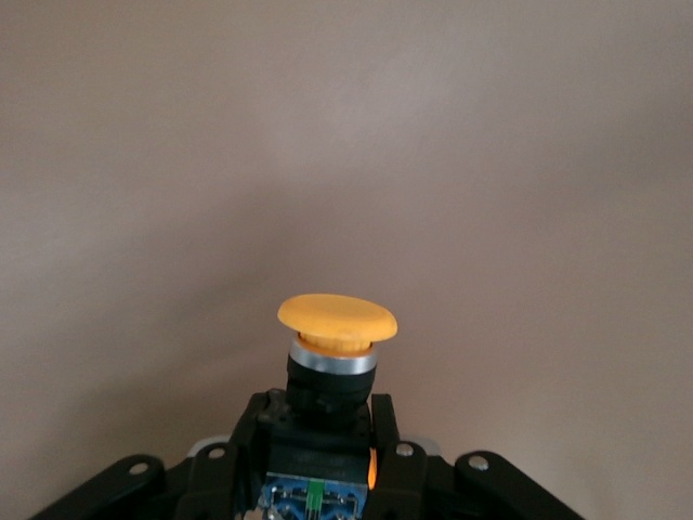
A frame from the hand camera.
Distance of the button from the lens in centimeters?
About 14.4 cm.
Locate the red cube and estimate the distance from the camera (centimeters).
I can't spot any red cube.
